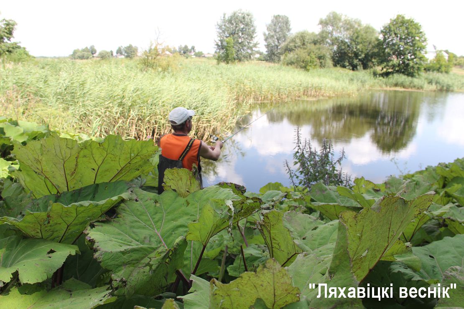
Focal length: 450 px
Which sits further from the lens, the large green leaf near (80, 163) or the fisherman? Answer in a sentence.

Between the fisherman and the large green leaf near (80, 163), the one lying at greater depth is the fisherman.

Looking at this photo, what's the depth of the point at (49, 234)? No need to be exact. Answer in a sentence.

The distance from the camera to the point at (49, 234) is 212 cm.

What distance is the point at (112, 254) from the camera at? No need to be exact. Answer in a sentence.

The depth of the point at (112, 254) is 204 cm.

The point at (130, 231) — depth? No need to be exact. Answer in a sentence.

In this image, the depth of the point at (130, 231) is roughly 214 cm.

Quick one: depth of the point at (140, 258)? No need to be exact. Answer in a sentence.

By my estimate, the point at (140, 258) is 205 cm from the camera.

Give an estimate of the distance between the fisherman near (184, 147) and the point at (140, 258). No need to be exact. Answer in a sentence.

The point at (140, 258) lies at a distance from the fisherman near (184, 147) of about 251 cm.

